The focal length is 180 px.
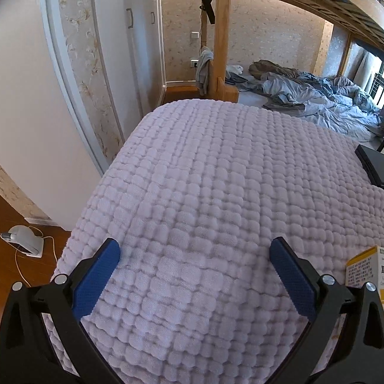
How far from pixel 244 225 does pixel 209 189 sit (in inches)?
1.53

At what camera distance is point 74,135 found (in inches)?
16.67

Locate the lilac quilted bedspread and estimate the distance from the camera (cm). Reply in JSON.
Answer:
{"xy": [210, 183], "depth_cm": 14.4}

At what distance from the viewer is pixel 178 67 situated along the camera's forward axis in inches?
78.33

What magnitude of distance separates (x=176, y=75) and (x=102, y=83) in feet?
6.515

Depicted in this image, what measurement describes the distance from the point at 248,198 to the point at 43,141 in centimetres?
62.0

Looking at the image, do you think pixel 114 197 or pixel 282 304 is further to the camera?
pixel 114 197

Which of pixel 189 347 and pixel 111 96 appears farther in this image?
pixel 111 96

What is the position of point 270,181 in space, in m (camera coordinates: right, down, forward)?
(0.066, -0.008, 0.143)

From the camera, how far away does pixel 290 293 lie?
0.076 meters

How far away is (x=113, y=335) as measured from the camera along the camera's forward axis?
78 millimetres

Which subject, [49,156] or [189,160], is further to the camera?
[49,156]

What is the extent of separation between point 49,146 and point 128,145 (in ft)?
1.603

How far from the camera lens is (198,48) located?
5.718 ft

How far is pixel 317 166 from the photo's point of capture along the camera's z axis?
0.508 feet

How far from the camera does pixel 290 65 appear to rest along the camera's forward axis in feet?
5.900

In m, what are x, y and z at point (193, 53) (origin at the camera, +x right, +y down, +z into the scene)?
(0.017, -1.751, 1.819)

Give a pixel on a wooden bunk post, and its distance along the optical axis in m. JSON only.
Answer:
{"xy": [221, 44], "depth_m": 0.681}

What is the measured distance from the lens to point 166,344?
0.077 meters
